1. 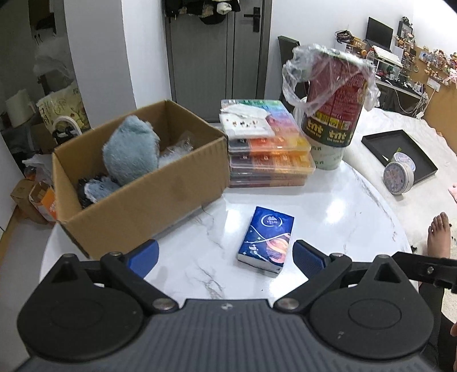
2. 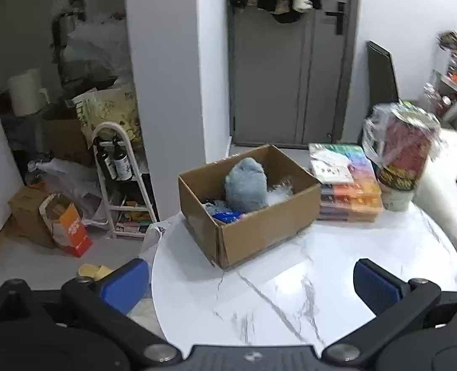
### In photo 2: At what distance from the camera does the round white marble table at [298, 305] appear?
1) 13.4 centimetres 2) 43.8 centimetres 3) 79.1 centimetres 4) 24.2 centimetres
2

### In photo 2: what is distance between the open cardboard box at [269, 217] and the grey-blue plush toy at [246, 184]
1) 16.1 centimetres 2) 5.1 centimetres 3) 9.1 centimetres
3

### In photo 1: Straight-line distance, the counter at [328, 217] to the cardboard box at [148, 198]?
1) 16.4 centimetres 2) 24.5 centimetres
2

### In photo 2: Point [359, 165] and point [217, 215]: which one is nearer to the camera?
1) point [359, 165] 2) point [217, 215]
2

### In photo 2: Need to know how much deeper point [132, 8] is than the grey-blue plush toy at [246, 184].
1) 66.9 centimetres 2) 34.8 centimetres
2

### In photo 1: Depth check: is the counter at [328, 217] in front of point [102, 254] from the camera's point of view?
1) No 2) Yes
1

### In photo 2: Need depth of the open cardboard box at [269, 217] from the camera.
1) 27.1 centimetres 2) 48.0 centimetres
2

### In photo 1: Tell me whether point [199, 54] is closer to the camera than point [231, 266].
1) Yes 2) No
2

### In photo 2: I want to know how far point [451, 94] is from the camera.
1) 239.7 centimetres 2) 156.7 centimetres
2

